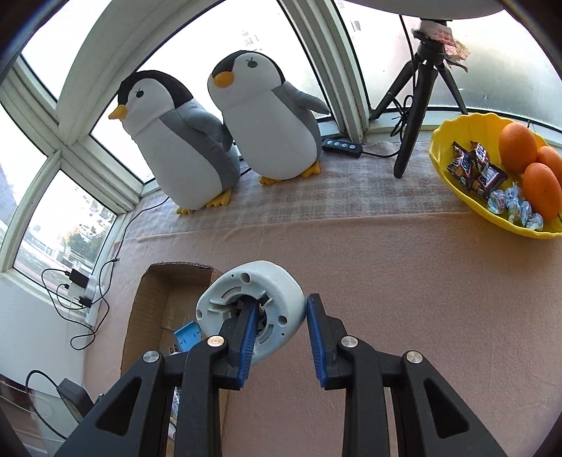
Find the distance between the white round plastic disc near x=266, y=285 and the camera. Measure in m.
0.105 m
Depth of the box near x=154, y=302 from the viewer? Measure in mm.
295 mm
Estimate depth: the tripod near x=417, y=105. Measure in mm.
175 mm
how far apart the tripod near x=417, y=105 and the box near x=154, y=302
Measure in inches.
18.0 in
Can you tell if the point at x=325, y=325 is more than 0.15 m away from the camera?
no
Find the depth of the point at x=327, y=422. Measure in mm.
155 mm
